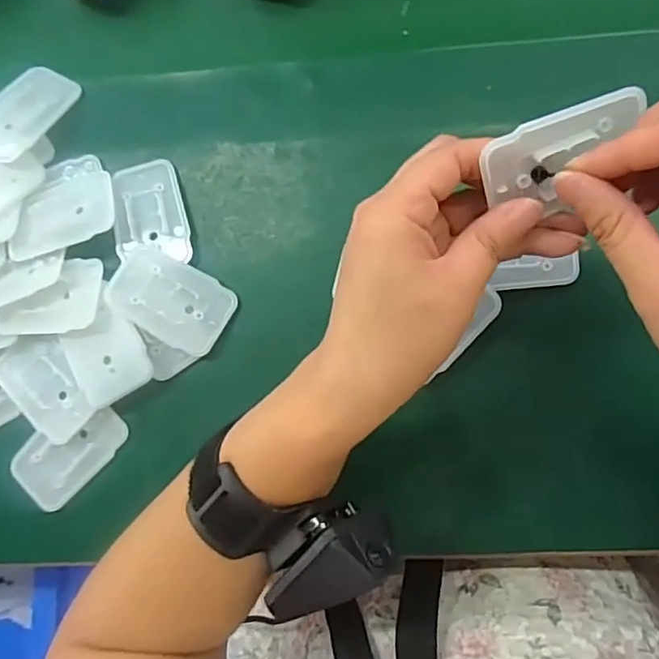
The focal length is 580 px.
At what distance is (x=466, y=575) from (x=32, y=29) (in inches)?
17.83

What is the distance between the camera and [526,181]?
8.85 inches

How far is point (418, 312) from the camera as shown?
205 mm

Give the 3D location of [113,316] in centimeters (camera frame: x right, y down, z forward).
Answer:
(-12.4, -0.8, 35.1)

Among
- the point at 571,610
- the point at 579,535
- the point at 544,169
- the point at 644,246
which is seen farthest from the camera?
the point at 571,610

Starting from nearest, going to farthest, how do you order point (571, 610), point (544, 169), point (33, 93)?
point (544, 169) → point (571, 610) → point (33, 93)

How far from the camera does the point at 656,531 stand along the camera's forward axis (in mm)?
286

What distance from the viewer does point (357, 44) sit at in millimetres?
354

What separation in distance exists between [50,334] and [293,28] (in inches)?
9.35

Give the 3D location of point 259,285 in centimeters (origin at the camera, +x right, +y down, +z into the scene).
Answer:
(-4.1, -2.7, 35.3)

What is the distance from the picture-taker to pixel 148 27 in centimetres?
38.4

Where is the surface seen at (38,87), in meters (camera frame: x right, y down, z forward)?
(-0.180, -0.151, 0.374)

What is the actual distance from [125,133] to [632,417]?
0.34 metres

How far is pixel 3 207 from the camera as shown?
366 mm

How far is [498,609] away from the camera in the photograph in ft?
1.11

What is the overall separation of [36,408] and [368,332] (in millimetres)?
242

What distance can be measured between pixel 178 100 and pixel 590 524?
13.59 inches

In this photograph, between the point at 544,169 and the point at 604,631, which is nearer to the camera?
the point at 544,169

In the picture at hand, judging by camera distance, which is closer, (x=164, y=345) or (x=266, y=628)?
(x=164, y=345)

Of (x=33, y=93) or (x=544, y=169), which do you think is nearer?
(x=544, y=169)

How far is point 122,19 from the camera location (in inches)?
15.35

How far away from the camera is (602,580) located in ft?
1.19

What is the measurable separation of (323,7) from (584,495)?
1.092ft
